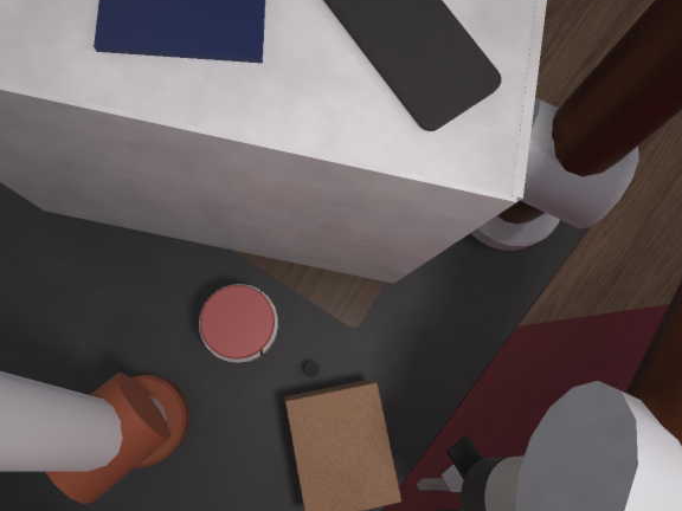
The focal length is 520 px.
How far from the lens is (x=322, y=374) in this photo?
0.668 metres

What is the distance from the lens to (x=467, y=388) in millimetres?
688

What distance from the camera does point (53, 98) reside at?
0.324m

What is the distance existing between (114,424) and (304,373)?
259 millimetres

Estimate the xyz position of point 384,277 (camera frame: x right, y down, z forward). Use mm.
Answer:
(55, 29, 675)

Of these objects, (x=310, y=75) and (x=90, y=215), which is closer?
(x=310, y=75)

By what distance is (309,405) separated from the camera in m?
0.582

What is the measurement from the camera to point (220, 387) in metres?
0.649

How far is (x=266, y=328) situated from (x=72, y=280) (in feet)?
0.917

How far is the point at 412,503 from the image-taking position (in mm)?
1158

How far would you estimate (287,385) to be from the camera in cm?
66.0

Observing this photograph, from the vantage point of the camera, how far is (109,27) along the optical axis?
0.332 meters

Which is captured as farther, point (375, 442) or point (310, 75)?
point (375, 442)

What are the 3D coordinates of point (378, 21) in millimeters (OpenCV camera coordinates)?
(25, -157, 354)

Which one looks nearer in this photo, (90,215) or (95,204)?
(95,204)

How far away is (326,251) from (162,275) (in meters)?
0.230

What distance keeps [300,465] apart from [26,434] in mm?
316
